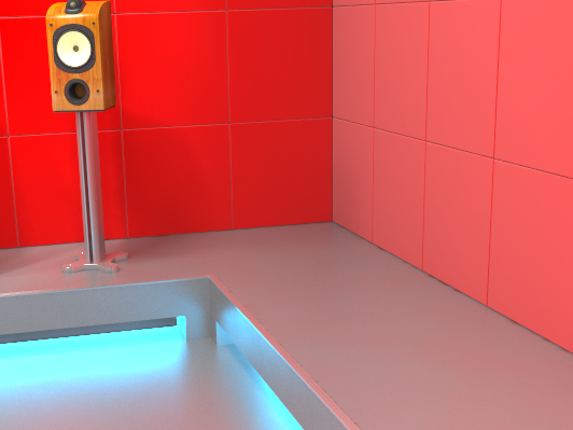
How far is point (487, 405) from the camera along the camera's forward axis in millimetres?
2440

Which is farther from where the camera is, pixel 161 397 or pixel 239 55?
pixel 239 55

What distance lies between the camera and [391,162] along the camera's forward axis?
3.95 meters

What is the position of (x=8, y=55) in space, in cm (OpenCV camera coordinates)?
(-119, -68, 408)

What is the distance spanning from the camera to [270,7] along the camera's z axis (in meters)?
4.39

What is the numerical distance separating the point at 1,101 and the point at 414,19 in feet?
5.81

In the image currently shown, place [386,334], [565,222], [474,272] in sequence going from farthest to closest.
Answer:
[474,272], [386,334], [565,222]

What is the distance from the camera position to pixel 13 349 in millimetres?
3624

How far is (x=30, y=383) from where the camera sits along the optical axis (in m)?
3.28

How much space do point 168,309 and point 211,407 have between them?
71 centimetres

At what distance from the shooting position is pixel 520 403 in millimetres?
2454

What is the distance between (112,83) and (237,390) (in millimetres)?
1382

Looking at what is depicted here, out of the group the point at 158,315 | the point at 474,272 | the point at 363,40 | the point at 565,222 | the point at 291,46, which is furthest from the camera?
the point at 291,46

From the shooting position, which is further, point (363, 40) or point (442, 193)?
point (363, 40)

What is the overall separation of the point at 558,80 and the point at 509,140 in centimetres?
31

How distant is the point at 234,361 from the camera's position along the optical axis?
3.48m

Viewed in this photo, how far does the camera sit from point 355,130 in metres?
4.30

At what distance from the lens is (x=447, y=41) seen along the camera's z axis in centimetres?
343

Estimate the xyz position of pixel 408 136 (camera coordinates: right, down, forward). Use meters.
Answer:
(0.47, -0.30, 3.78)

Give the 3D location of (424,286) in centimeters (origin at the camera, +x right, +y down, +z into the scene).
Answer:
(50, 26, 353)

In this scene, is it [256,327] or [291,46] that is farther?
[291,46]

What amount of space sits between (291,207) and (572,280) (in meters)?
1.98

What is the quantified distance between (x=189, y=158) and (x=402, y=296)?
142cm
